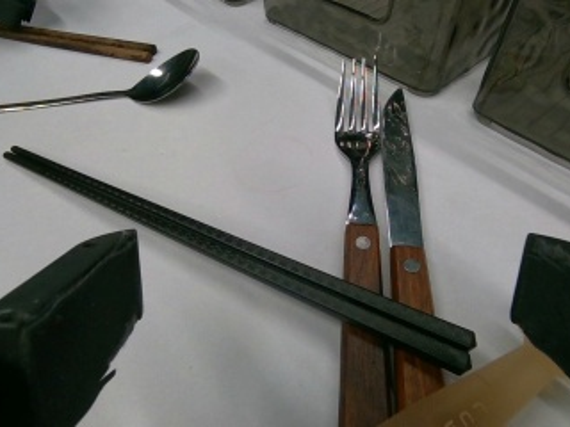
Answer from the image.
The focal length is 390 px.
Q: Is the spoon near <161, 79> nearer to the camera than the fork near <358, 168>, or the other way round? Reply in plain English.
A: The fork, by the look of it.
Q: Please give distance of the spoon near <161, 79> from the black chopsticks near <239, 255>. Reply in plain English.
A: Looks like 13.4 cm.
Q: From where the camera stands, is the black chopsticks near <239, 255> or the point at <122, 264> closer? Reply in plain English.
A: That would be the point at <122, 264>.
